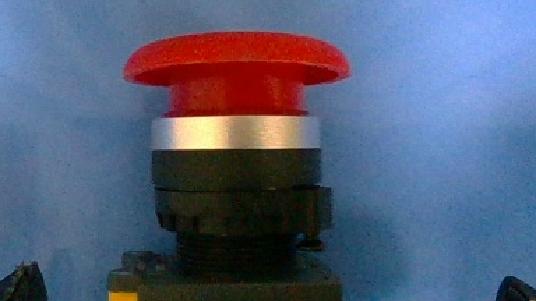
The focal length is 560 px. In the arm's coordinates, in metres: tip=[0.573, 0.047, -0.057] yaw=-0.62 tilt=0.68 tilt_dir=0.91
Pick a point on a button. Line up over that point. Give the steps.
Button: at (236, 229)
Spot straight below the gripper: (258, 271)
Gap right in the picture: about -0.006 m
Gap up in the picture: about 0.008 m
Picture right, in the arm's axes = (cos(yaw), sin(yaw)) = (cos(-0.62), sin(-0.62)) = (0.814, -0.581)
Picture up, in the arm's axes = (-sin(yaw), cos(yaw)) = (0.581, 0.814)
Move = gap right * picture right + gap up * picture up = -0.006 * (0.814, -0.581) + 0.008 * (0.581, 0.814) = (0.000, 0.010) m
New position = tip + move = (0.573, 0.047) + (0.000, 0.010) = (0.573, 0.057) m
Length of the move = sqrt(0.000^2 + 0.010^2) = 0.010 m
Lined up before moving (within 0.02 m)? 0.010 < 0.02, so yes
